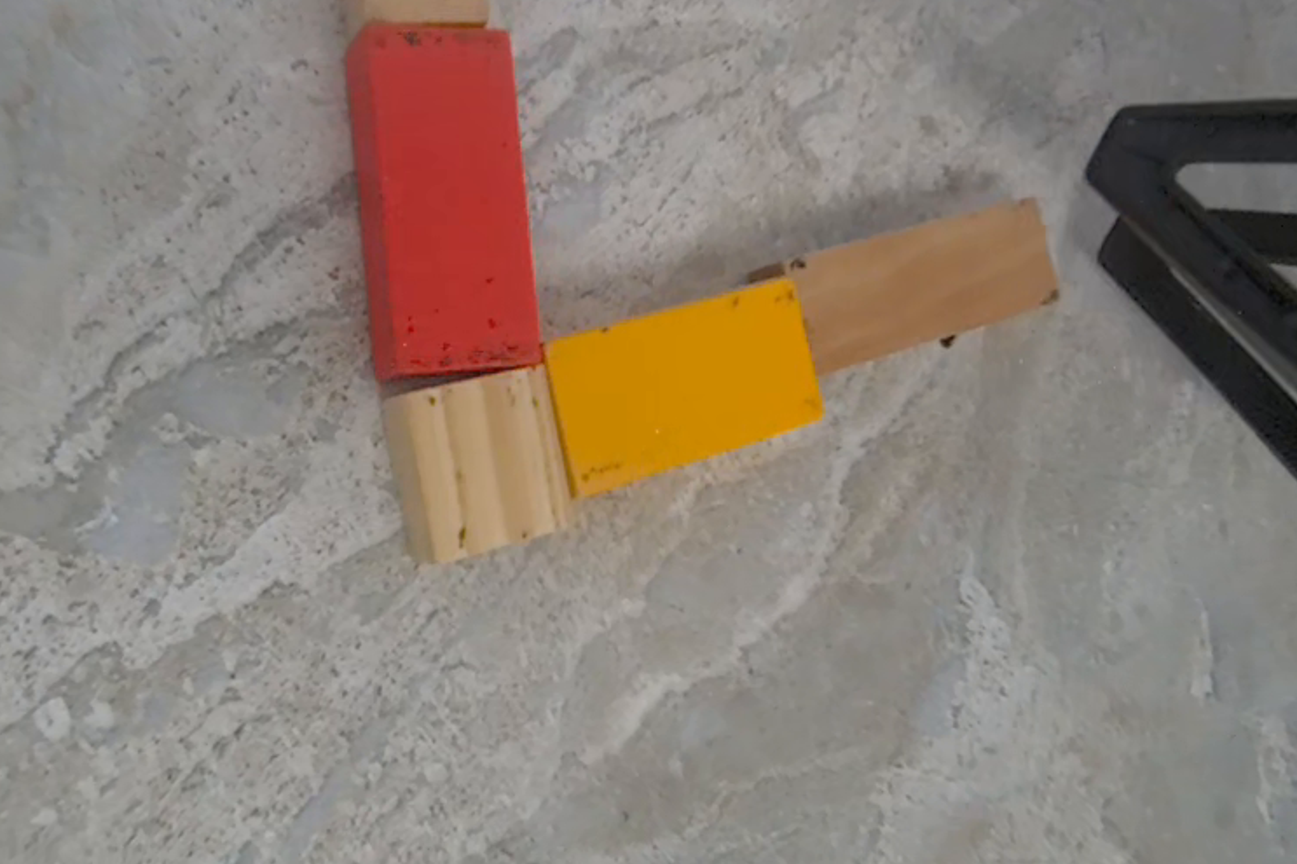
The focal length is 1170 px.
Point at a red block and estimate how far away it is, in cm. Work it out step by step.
Pixel: (442, 201)
Opposite edges: (425, 27), (460, 376)
Span in pixels = √((460 − 425)² + (376 − 27)²) = 351 px
Real span ≈ 6.1 cm
Distance = focal length × real span ÷ span in pixels = 1170 × 6.1 ÷ 351 = 20.3 cm
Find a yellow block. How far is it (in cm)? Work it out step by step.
Pixel: (683, 393)
Opposite edges: (662, 312), (702, 459)
Span in pixels = √((702 − 662)² + (459 − 312)²) = 152 px
Real span ≈ 2.8 cm
Distance = focal length × real span ÷ span in pixels = 1170 × 2.8 ÷ 152 = 21.6 cm
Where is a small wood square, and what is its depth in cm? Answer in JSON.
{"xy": [477, 463], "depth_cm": 21.5}
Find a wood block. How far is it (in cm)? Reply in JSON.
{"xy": [927, 285], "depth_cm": 26.1}
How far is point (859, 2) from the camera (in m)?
0.28
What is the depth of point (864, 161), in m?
0.27
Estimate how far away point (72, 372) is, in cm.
20.2
